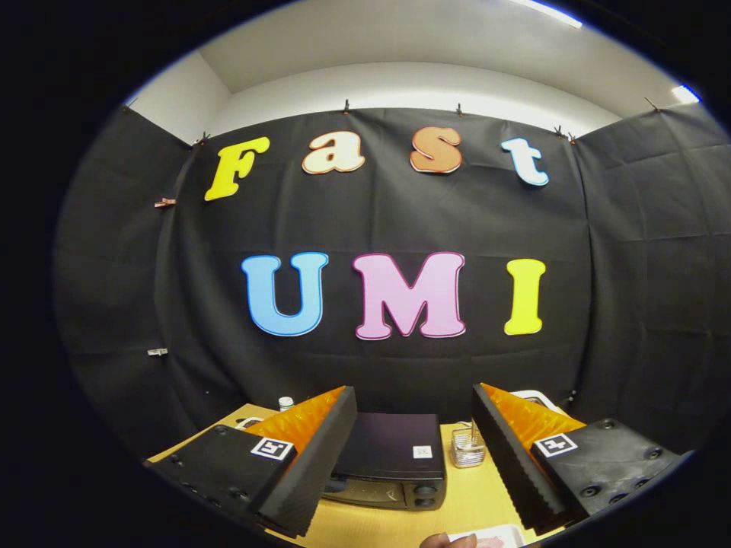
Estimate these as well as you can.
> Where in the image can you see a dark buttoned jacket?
No dark buttoned jacket in view
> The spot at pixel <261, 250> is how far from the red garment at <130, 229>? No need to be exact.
Not in the image
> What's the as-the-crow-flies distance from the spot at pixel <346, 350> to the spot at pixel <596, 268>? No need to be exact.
About 1049 mm
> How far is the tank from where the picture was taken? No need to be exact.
Not in this picture
